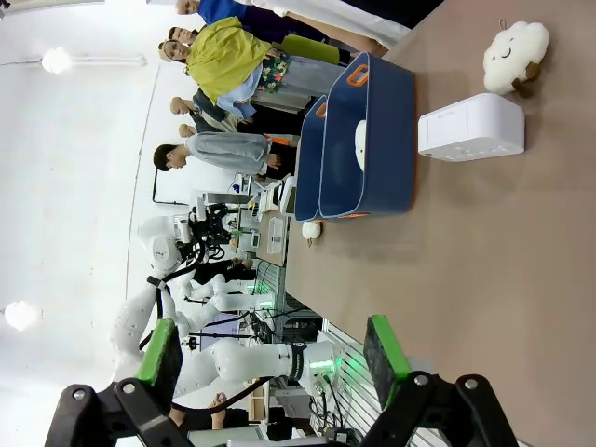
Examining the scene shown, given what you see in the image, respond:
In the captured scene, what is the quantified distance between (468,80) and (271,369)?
3.116 ft

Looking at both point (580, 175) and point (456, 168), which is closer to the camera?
point (580, 175)

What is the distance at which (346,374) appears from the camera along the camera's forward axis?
99.5 centimetres

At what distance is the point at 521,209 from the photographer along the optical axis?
1.005 ft

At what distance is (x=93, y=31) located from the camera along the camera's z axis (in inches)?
139.05

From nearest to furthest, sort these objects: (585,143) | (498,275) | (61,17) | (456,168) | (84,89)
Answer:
1. (585,143)
2. (498,275)
3. (456,168)
4. (61,17)
5. (84,89)

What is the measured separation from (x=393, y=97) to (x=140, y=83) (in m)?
5.35

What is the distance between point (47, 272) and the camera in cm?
412.5

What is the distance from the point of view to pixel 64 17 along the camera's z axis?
10.090ft

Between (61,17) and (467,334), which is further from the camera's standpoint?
(61,17)

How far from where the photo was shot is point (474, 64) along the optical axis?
377 millimetres

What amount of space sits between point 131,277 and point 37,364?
2.31 m

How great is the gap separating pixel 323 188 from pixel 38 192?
5.27 m

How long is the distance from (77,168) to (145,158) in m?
1.10

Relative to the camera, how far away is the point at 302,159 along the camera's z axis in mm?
863

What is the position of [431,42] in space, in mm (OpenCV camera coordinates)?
(222, -313, 473)

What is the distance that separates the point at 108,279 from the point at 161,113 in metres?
2.69

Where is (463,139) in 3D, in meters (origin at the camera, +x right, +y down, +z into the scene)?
(0.167, -0.092, 0.306)

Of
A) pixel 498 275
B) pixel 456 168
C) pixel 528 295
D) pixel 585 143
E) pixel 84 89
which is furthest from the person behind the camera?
pixel 84 89

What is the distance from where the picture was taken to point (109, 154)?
4489 millimetres

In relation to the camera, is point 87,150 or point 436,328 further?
point 87,150

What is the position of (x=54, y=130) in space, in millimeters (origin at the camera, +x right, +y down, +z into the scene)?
(-3780, -1540, 4112)

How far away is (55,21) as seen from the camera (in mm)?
3101
